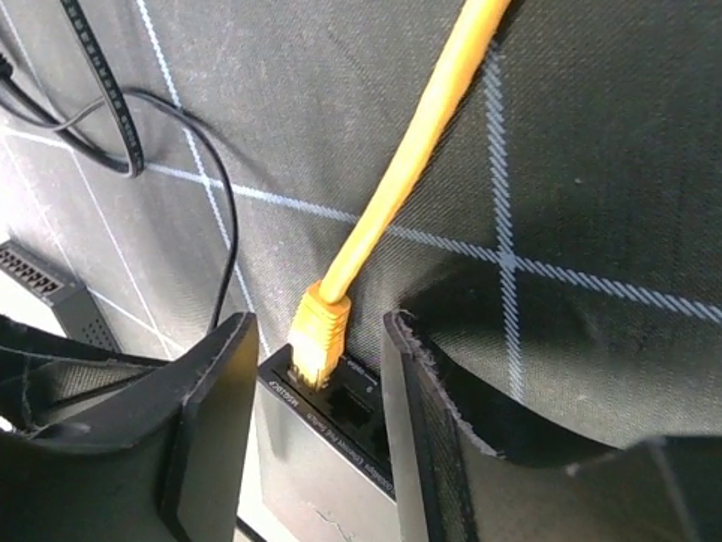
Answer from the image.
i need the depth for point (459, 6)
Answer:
about 92mm
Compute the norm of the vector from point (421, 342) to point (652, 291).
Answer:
about 44mm
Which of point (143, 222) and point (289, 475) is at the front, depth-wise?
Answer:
point (289, 475)
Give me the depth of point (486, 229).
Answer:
about 114mm
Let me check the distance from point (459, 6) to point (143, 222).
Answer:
about 179mm
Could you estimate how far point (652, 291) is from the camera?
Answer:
about 97mm
